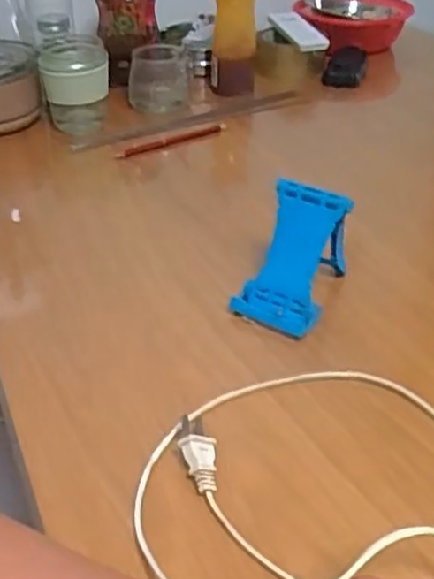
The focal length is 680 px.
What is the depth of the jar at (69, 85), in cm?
85.9
